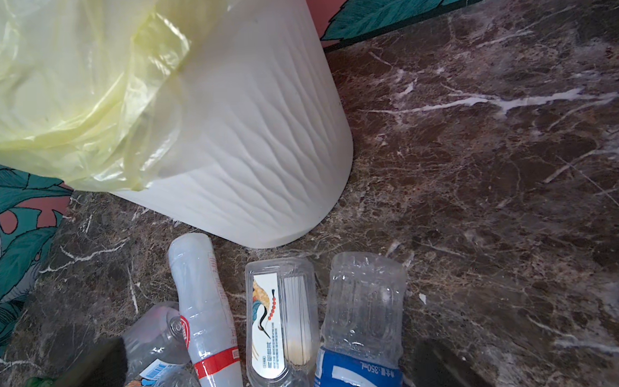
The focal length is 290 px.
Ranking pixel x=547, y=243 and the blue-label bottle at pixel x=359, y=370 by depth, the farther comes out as pixel x=547, y=243.
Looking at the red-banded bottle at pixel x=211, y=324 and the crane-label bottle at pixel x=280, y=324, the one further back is the red-banded bottle.
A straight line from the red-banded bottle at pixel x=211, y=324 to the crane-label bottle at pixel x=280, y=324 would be 8.8 cm long.
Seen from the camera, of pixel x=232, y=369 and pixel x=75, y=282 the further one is pixel x=75, y=282.
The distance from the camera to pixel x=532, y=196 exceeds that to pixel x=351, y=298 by 3.9 cm.
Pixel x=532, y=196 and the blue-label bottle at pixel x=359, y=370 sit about 19.9 cm from each other.
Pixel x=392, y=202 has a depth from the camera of 31.7 cm.
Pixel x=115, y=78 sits 11.5 cm from the camera.
